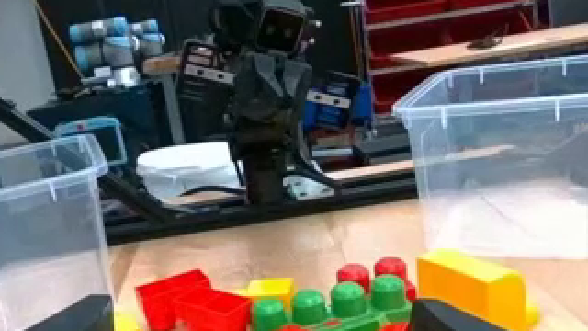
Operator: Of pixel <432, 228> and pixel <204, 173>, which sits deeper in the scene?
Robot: Pixel <204, 173> is more distant.
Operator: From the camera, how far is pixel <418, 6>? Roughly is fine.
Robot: 4.74m.
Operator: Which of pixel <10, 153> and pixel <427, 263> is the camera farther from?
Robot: That would be pixel <10, 153>.
